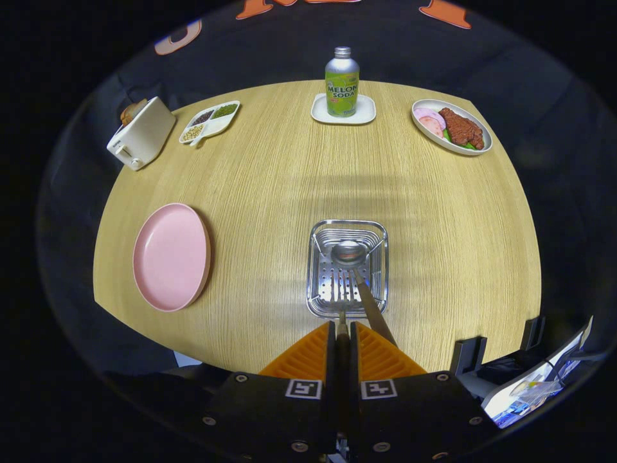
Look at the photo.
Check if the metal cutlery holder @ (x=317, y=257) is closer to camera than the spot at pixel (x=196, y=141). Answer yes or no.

yes

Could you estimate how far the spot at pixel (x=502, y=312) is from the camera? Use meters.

0.198 meters

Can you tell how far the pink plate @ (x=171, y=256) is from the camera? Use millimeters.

317 millimeters

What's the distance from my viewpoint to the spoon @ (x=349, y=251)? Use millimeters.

262 millimeters

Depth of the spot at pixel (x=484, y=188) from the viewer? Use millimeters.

274 millimeters

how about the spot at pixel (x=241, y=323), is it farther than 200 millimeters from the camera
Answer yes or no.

yes

